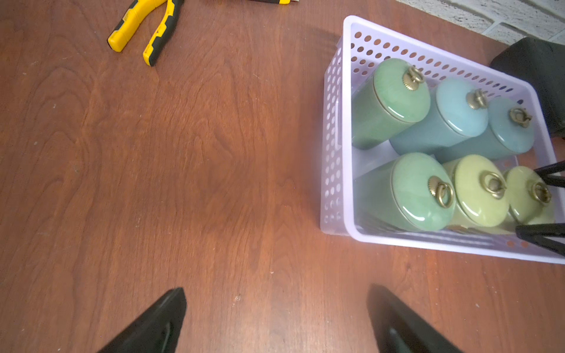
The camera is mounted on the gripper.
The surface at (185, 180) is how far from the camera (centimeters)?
around 23.1 centimeters

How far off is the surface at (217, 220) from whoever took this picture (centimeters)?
around 23.0 centimeters

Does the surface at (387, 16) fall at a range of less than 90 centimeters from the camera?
yep

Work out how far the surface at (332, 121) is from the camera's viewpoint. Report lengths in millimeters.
around 258 millimeters

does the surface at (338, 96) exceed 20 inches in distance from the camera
nope

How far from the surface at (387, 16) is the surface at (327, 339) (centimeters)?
around 53.8 centimeters

